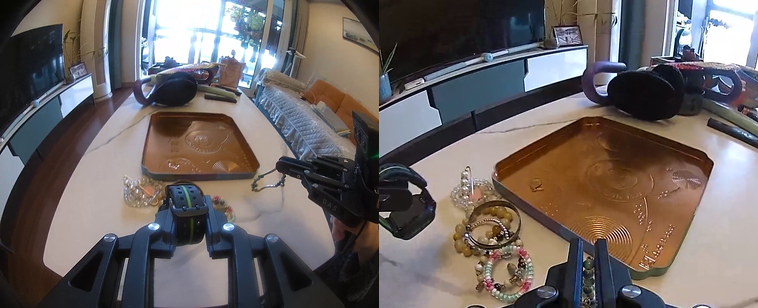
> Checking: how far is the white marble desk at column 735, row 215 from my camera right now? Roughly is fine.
around 243 millimeters
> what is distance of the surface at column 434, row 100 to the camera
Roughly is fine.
around 1031 millimeters
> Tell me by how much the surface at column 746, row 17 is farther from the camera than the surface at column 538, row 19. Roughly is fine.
around 708 millimeters
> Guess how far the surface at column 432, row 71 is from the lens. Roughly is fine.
around 1069 millimeters
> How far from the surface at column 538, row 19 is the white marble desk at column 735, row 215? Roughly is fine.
around 1628 millimeters
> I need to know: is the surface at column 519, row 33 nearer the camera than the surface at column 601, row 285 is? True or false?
false
